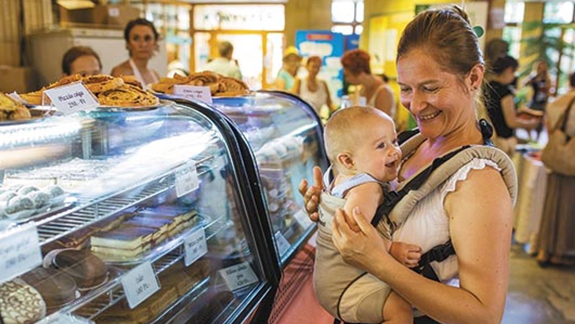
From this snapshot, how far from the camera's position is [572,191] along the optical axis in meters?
4.87

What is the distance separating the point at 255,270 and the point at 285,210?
0.62 metres

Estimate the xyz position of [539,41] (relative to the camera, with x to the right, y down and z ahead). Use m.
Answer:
(5.82, -2.78, 11.83)

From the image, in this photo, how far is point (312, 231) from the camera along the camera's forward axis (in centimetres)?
254

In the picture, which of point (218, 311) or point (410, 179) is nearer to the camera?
point (410, 179)

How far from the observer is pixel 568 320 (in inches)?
153

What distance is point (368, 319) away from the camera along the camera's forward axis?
1.36 m

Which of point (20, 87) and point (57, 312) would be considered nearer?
point (57, 312)

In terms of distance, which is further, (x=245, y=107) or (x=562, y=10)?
(x=562, y=10)

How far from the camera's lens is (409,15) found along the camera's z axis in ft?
21.3

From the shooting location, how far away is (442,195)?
1246 mm

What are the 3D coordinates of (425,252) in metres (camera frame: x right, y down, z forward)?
(0.35, 0.23, 1.29)

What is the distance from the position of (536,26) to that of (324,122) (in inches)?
381

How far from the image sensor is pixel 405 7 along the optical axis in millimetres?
6807

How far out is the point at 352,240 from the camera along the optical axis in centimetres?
123

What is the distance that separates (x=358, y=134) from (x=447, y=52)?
0.34 meters

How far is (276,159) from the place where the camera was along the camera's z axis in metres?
2.58

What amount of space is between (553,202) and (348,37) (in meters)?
4.96

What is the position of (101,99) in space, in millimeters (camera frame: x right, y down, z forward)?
(-601, -202, 1633)

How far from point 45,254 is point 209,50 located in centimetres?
1422

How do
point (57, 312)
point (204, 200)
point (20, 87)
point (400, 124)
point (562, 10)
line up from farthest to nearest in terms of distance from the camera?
point (562, 10) → point (400, 124) → point (20, 87) → point (204, 200) → point (57, 312)

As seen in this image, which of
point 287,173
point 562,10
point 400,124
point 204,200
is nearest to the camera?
point 204,200

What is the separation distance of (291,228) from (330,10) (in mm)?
10107
